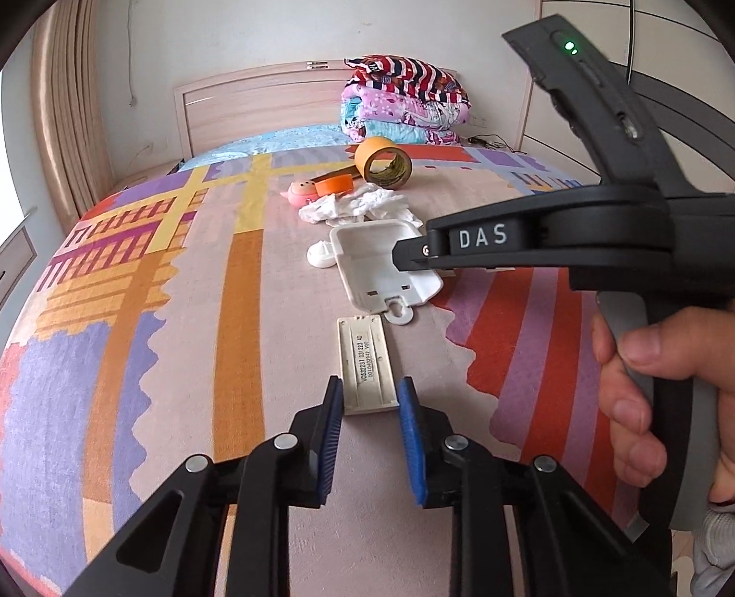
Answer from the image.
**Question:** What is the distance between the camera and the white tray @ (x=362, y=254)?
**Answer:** 0.181 meters, roughly.

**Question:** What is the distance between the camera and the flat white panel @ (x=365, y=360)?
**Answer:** 0.140 meters, roughly.

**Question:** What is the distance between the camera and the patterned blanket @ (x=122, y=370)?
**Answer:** 0.125 meters, roughly.

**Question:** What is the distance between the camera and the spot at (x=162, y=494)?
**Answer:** 0.047 meters, roughly.

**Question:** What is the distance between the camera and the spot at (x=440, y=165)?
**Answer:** 0.337 meters, roughly.

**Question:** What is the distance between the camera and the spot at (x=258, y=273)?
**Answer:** 0.184 meters, roughly.

